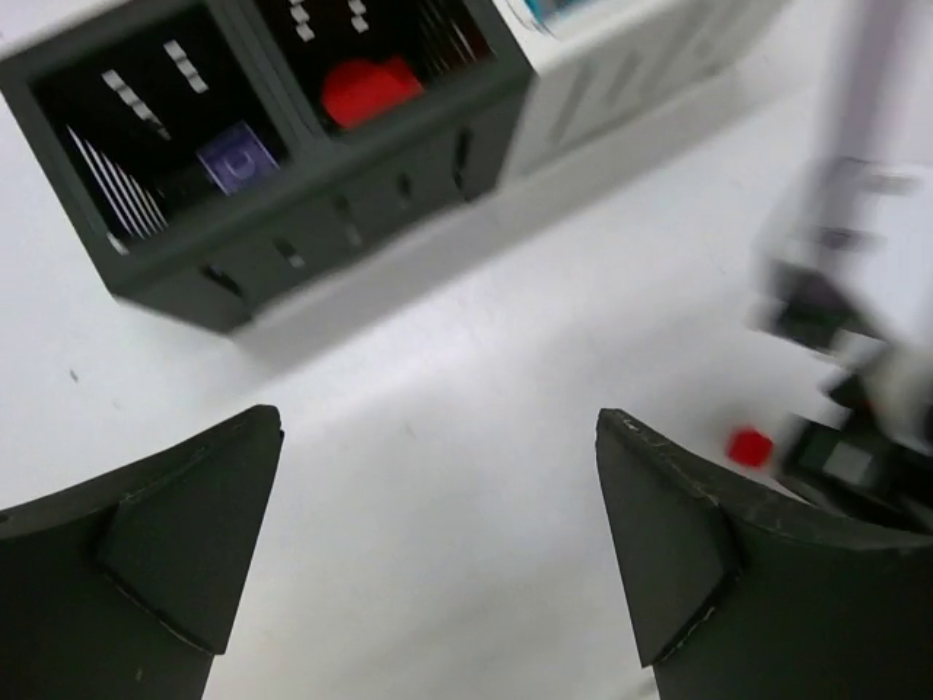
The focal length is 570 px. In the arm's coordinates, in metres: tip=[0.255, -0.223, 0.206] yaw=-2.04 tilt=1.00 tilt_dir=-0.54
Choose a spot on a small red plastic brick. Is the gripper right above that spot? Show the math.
Small red plastic brick: at (750, 445)
Spot straight below the gripper: (414, 419)
Gap right in the picture ~ 0.202 m
Gap up in the picture ~ -0.016 m
Picture right, in the arm's axes = (cos(yaw), sin(yaw)) = (cos(-2.04), sin(-2.04)) = (-0.452, -0.892)
Picture up, in the arm's axes = (-sin(yaw), cos(yaw)) = (0.892, -0.452)
Move = gap right * picture right + gap up * picture up = 0.202 * (-0.452, -0.892) + (-0.016) * (0.892, -0.452) = (-0.106, -0.173) m
New position = tip + move = (0.255, -0.223) + (-0.106, -0.173) = (0.149, -0.396) m
Distance to move = sqrt((-0.106)**2 + (-0.173)**2) = 0.203 m
Lined up (within 0.02 m)? 0.203 >= 0.02, so no
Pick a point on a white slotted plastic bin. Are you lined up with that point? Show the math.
White slotted plastic bin: at (610, 59)
Spot straight below the gripper: (414, 419)
Gap right in the picture ~ 0.084 m
Gap up in the picture ~ 0.162 m
Picture right, in the arm's axes = (cos(yaw), sin(yaw)) = (cos(-2.04), sin(-2.04)) = (-0.452, -0.892)
Picture up, in the arm's axes = (-sin(yaw), cos(yaw)) = (0.892, -0.452)
Move = gap right * picture right + gap up * picture up = 0.084 * (-0.452, -0.892) + 0.162 * (0.892, -0.452) = (0.107, -0.148) m
New position = tip + move = (0.255, -0.223) + (0.107, -0.148) = (0.362, -0.371) m
Distance to move = sqrt(0.107**2 + (-0.148)**2) = 0.183 m
Lined up (within 0.02 m)? 0.183 >= 0.02, so no
